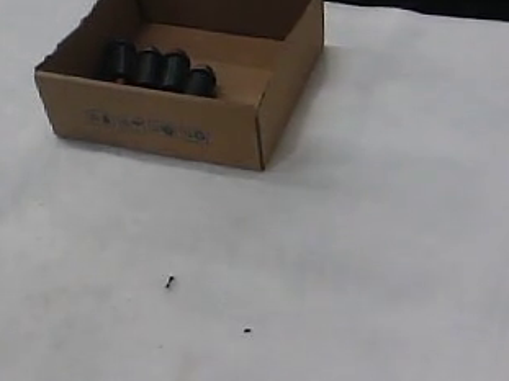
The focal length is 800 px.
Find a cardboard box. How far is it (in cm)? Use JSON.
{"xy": [252, 26], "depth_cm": 59.5}
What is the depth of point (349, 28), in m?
0.594
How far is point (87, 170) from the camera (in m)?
0.503
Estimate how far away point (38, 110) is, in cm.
54.0
